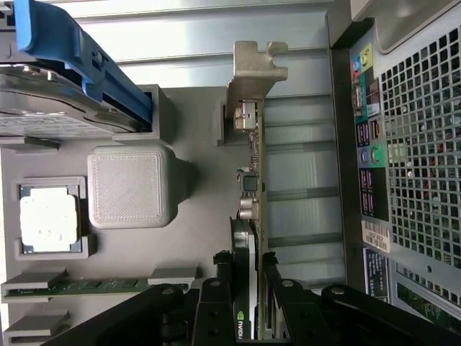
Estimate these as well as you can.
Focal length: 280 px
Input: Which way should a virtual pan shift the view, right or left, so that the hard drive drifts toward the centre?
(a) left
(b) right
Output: (a)
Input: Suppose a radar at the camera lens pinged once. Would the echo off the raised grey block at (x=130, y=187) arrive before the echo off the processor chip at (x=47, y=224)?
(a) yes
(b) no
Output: (a)
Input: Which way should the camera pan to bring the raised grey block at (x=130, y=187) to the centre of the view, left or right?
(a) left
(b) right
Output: (a)
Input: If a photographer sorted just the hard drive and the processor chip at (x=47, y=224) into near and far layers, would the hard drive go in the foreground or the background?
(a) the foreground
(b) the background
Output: (a)
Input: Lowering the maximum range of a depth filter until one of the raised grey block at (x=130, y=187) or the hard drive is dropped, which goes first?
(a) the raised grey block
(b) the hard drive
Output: (b)
